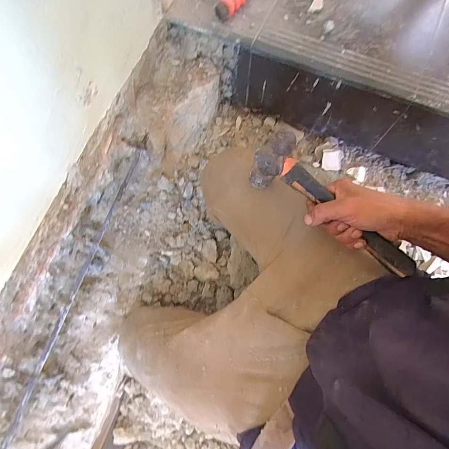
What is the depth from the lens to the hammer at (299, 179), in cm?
38.5
